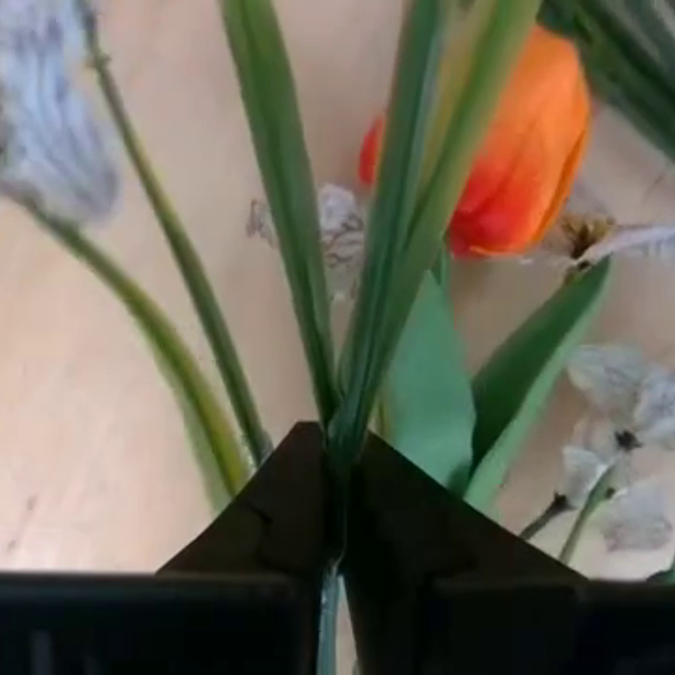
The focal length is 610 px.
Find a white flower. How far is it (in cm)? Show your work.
Position in the image: (632, 524)
Edges: (600, 530), (664, 510)
Span in pixels = √((664 − 600)² + (530 − 510)²) = 67 px
Actual span ≈ 1.5 cm
Depth = focal length × actual span / span in pixels = 610 × 1.5 / 67 = 13.7 cm
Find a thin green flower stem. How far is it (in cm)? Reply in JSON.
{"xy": [192, 385], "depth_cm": 15.6}
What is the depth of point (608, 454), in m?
0.139
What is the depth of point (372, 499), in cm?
7.4
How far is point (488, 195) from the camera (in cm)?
11.6
